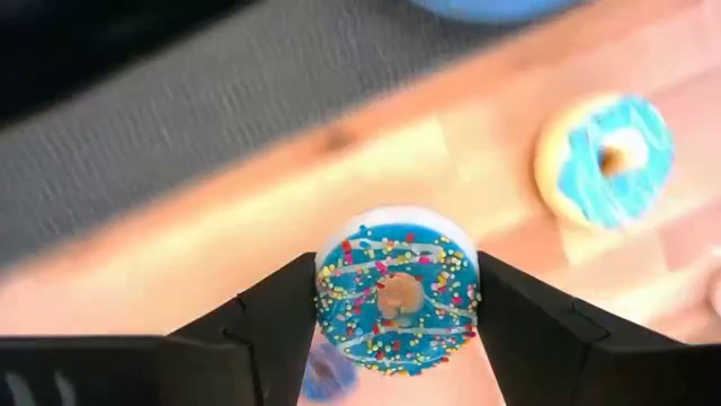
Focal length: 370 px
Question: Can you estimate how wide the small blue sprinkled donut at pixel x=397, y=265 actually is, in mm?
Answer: approx. 41 millimeters

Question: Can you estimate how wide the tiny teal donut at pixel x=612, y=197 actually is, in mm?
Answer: approx. 67 millimeters

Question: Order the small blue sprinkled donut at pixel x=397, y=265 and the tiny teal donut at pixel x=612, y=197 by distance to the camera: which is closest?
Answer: the small blue sprinkled donut

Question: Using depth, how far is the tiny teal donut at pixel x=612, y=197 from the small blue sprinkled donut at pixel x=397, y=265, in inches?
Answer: approx. 7.3 inches

